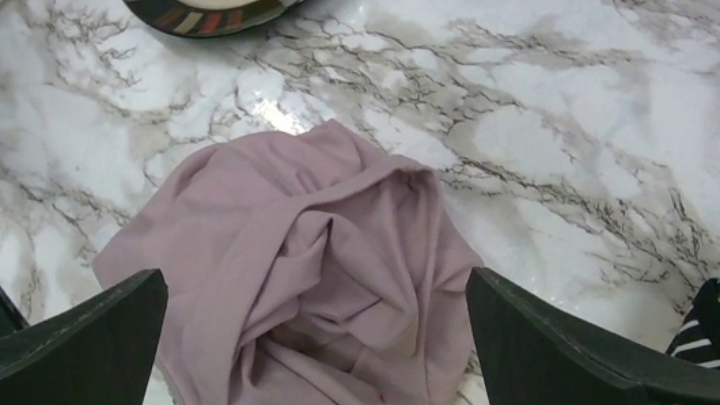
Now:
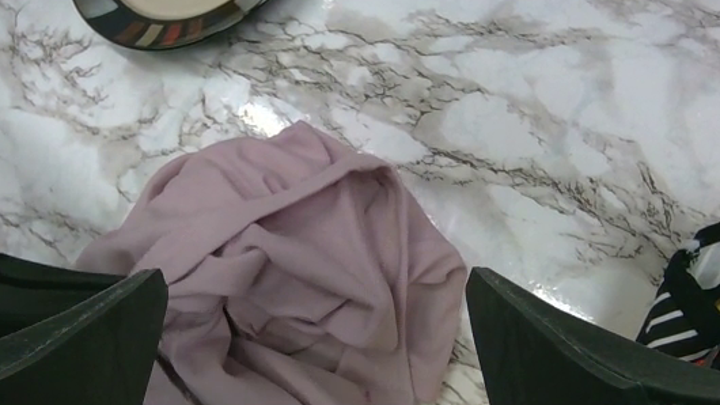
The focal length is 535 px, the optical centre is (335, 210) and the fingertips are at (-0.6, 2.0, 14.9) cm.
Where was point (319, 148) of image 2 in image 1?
[351, 149]
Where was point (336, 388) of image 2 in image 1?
[356, 387]
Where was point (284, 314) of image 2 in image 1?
[310, 311]
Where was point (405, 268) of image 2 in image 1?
[430, 274]
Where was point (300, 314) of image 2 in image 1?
[326, 312]
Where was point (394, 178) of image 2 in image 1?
[433, 183]
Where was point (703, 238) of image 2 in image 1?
out of view
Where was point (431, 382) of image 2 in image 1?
[445, 390]
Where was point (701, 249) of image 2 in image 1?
out of view
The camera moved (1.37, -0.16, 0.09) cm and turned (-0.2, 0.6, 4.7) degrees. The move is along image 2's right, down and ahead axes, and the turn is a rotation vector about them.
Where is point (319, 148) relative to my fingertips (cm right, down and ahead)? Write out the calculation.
Match in image 1: (351, 149)
Lens distortion: small
Without the rotation = (351, 149) rotated by (0.2, -0.6, -4.7) degrees = (340, 146)
Parallax in x = 340 - 319 = 21 px
Pixels from centre = 340 - 335 = 5 px
Depth = (focal length × move right - pixels from centre × move ahead) / parallax = (535 × 1.37 - 5 × 0.09) / 21 = (732.95 - 0.45) / 21 = 732.5 / 21 = 34.9 cm
Right of the camera = (x - centre x) × depth / focal length = (319 - 335) × 34.9 / 535 = -1.0 cm
Down from the camera = (y - centre y) × depth / focal length = (148 - 210) × 34.9 / 535 = -4.0 cm
From the fingertips = (right, down, depth) - fingertips = (-1.0, -4.0, 34.9) - (-0.6, 2.0, 14.9) = (-0.4, -6.0, 20.0) cm
Between the fingers? no
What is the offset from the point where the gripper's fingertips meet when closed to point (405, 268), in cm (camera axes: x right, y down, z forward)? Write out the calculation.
Match in image 1: (430, 274)
Lens distortion: small
Without the rotation = (430, 274) rotated by (0.2, -0.6, -4.7) degrees = (429, 264)
Parallax in x = 429 - 405 = 24 px
Pixels from centre = 429 - 335 = 94 px
Depth = (focal length × move right - pixels from centre × move ahead) / parallax = (535 × 1.37 - 94 × 0.09) / 24 = (732.95 - 8.46) / 24 = 724.49 / 24 = 30.2 cm
Right of the camera = (x - centre x) × depth / focal length = (405 - 335) × 30.2 / 535 = 4.0 cm
Down from the camera = (y - centre y) × depth / focal length = (268 - 210) × 30.2 / 535 = 3.3 cm
From the fingertips = (right, down, depth) - fingertips = (4.0, 3.3, 30.2) - (-0.6, 2.0, 14.9) = (4.6, 1.3, 15.3) cm
Between the fingers? no
